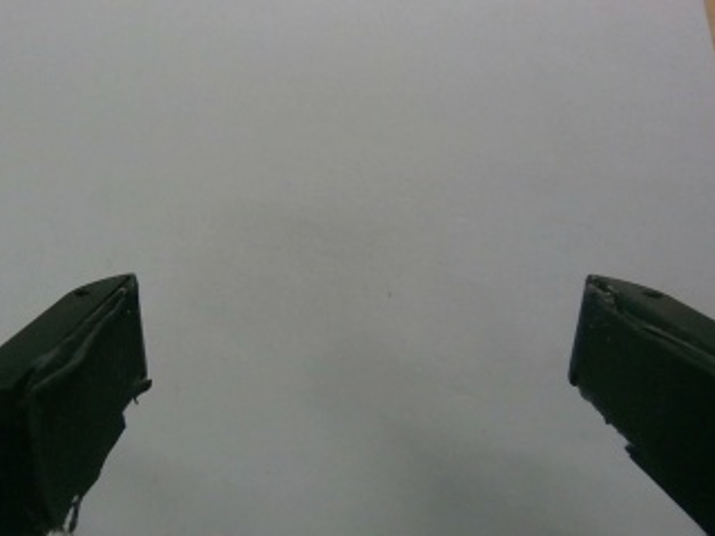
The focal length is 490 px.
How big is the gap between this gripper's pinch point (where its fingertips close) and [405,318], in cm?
5.4

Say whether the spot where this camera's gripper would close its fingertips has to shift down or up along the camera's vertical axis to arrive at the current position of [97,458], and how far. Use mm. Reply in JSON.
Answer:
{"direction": "down", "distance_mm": 23}

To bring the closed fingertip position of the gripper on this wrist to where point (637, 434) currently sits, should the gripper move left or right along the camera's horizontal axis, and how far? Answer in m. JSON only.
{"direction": "right", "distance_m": 0.047}

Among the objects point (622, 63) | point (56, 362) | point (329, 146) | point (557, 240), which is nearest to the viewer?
point (56, 362)

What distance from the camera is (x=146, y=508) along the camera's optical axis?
0.128 metres

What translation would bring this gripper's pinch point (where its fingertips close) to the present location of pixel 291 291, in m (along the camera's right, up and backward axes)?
(-0.022, -0.002, -0.055)

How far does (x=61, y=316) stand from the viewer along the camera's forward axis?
0.240 ft

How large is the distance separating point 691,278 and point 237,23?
24.3cm

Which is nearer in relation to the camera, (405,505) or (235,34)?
(405,505)

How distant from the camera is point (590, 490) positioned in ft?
0.448

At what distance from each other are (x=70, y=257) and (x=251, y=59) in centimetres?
13.5

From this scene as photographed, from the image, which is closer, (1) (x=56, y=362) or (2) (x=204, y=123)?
(1) (x=56, y=362)

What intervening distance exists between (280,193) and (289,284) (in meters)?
0.043

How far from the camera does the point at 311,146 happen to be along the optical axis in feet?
0.682

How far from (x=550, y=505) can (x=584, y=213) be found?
0.106m

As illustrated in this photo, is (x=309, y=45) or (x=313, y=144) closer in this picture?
(x=313, y=144)

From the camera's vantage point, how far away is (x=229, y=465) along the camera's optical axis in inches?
5.34

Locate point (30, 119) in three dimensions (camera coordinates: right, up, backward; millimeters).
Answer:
(-156, 71, -217)

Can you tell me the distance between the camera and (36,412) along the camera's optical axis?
0.057 metres

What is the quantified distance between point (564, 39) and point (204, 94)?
0.597 feet

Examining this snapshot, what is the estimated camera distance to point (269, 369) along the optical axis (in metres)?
0.152

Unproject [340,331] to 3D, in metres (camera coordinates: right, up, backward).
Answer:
(-0.006, -0.021, -0.160)

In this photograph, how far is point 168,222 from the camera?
18.3 centimetres

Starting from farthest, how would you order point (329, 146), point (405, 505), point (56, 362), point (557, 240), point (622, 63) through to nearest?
1. point (622, 63)
2. point (329, 146)
3. point (557, 240)
4. point (405, 505)
5. point (56, 362)

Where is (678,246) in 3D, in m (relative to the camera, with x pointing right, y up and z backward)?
(0.113, 0.008, -0.182)

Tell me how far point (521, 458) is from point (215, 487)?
86mm

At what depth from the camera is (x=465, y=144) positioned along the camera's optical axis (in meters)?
0.209
